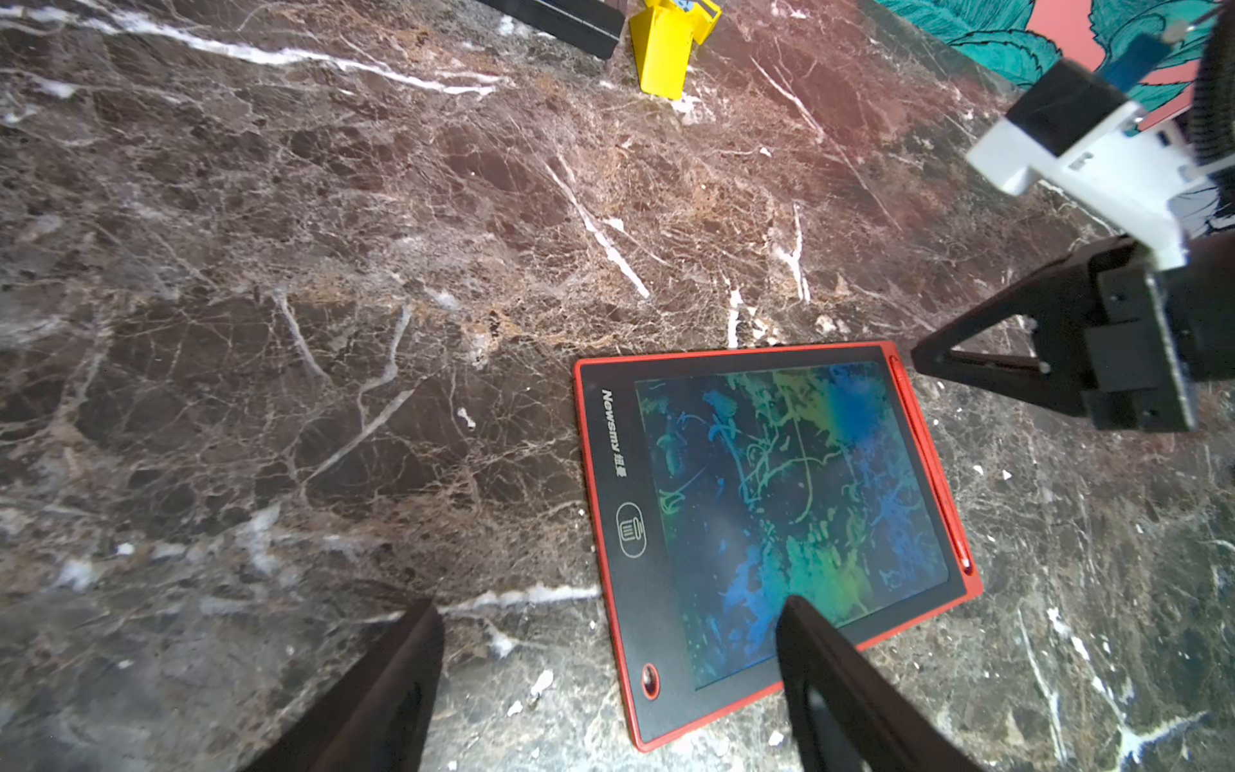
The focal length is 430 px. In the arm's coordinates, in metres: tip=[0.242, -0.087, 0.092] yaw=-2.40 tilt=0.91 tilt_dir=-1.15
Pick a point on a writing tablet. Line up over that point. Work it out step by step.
Writing tablet: at (769, 486)
Where the gripper would land: (529, 595)
Offset right in the picture ~ 0.114 m
Offset up in the picture ~ 0.042 m
Picture right, in the arm's axes = (cos(yaw), sin(yaw)) = (cos(-2.40), sin(-2.40)) = (-0.737, -0.675)
Picture up, in the arm's axes = (-sin(yaw), cos(yaw)) = (0.675, -0.737)
Move = offset right * picture right + offset up * picture up = 0.114 * (-0.737, -0.675) + 0.042 * (0.675, -0.737) = (-0.056, -0.108) m
New position = tip + move = (0.242, -0.087) + (-0.056, -0.108) = (0.186, -0.195) m
Length of the move = sqrt((-0.056)**2 + (-0.108)**2) = 0.122 m
Lined up before the move (within 0.02 m)? 0.122 >= 0.02, so no
